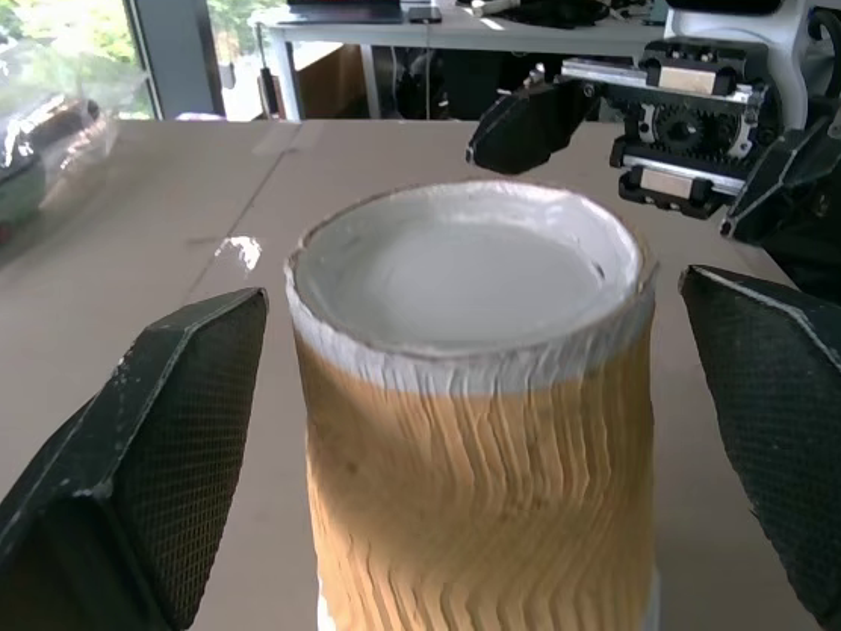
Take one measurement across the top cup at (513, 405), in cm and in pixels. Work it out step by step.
Physical span ≈ 5.2 cm
Opposite edges: (306, 406), (651, 405)
Apparent span = sqrt((651 - 306)^2 + (406 - 405)^2) = 345 px
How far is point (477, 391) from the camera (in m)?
0.074
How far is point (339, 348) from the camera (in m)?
0.080
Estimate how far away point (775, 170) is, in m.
0.155
